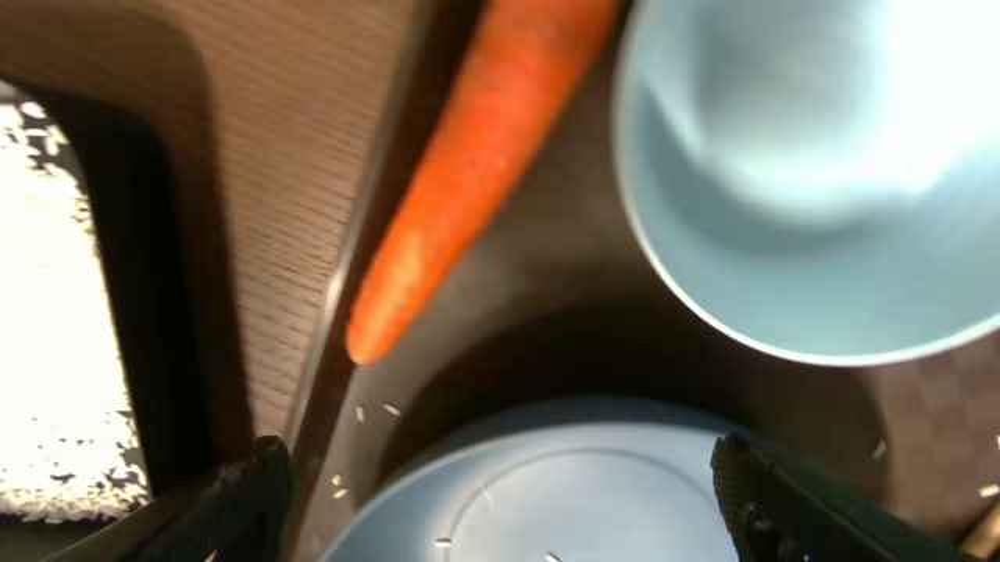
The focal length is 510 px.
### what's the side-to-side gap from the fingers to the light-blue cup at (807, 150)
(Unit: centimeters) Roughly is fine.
Right by 9 centimeters.

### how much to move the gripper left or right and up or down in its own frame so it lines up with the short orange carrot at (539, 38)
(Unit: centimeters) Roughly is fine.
Right by 1 centimeter / up by 7 centimeters.

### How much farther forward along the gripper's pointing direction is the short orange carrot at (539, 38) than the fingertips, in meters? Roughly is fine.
0.07 meters.

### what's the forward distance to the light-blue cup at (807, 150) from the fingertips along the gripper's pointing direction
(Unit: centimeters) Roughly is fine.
9 centimeters.

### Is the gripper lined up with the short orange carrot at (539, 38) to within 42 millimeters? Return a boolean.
False

